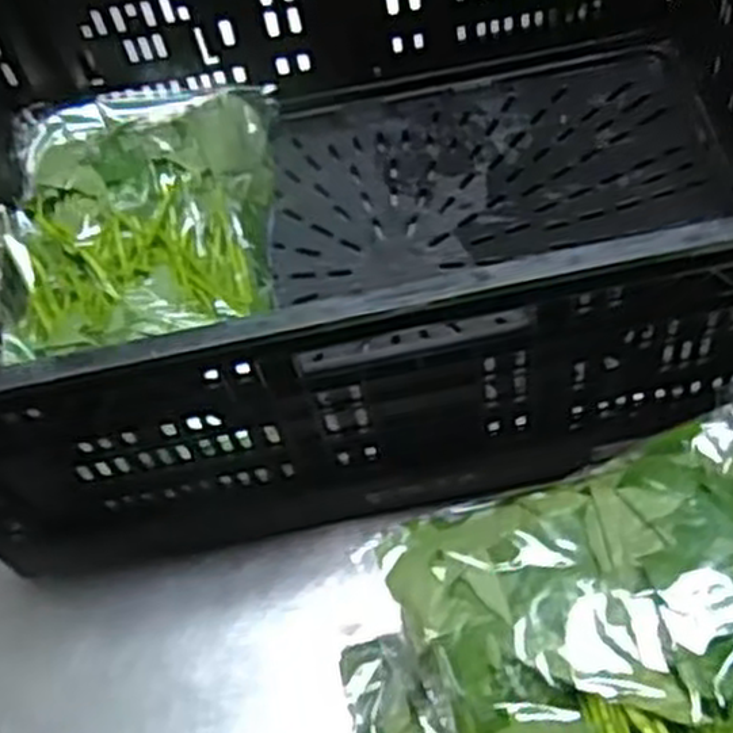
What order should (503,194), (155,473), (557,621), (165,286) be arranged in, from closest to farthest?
(557,621)
(155,473)
(165,286)
(503,194)

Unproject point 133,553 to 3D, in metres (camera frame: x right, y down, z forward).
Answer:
(-0.162, 0.130, 0.709)

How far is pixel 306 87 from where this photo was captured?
0.863m

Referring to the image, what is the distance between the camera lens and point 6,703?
67.8 cm

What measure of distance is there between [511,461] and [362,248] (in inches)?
9.29

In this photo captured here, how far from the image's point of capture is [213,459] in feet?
2.095

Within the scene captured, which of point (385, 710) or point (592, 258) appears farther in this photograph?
point (385, 710)

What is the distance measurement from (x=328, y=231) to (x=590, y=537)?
0.387 m

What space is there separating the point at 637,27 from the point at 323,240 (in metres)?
0.338

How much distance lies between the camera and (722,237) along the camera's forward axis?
505 mm

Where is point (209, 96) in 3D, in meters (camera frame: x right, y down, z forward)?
(-0.133, -0.229, 0.854)

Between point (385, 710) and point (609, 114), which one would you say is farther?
point (609, 114)

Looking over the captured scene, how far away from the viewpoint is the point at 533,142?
846 millimetres

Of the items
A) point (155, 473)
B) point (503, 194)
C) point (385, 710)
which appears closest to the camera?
point (385, 710)

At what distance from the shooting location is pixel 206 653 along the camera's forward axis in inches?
26.35

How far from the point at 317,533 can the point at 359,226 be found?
259mm

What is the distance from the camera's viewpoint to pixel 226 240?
29.89 inches

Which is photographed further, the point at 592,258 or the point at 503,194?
the point at 503,194

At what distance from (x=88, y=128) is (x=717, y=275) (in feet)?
1.758

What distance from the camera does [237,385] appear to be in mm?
560

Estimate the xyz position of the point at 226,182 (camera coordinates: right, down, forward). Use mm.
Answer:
(-109, -144, 789)

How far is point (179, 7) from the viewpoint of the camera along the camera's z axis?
2.576 ft

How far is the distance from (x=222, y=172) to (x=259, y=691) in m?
0.394
